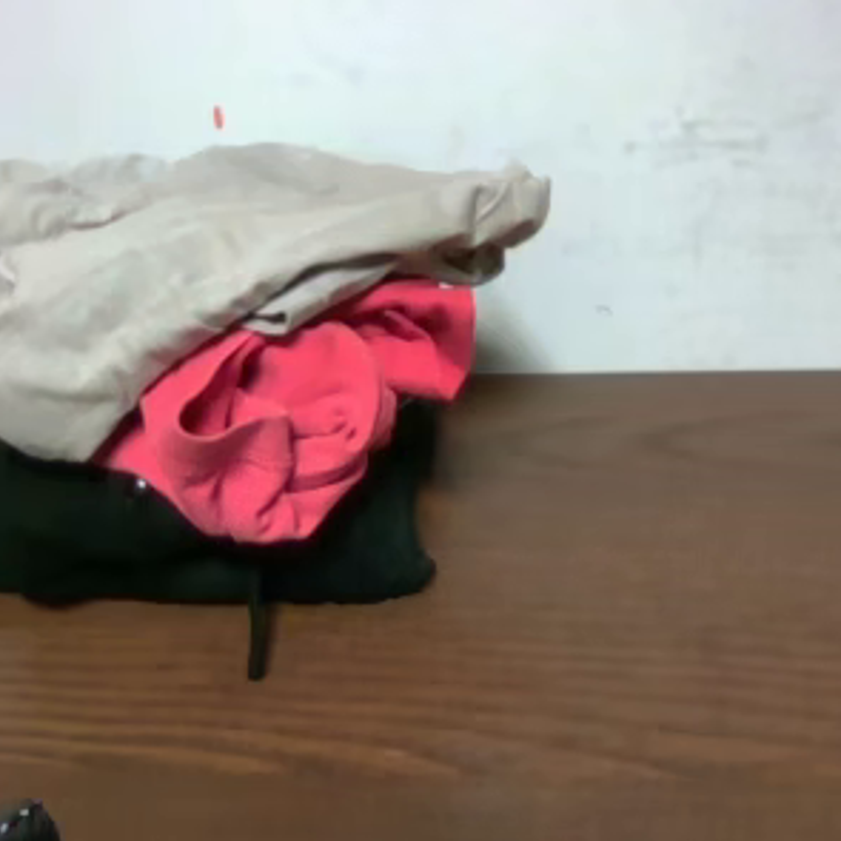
The true length of the cloth near (263, 423), not its pixel size, is 0.135 m.
The width of the cloth near (263, 423) is 0.068 m.
The distance from the camera to the cloth near (263, 423) comes out to 0.346 m.
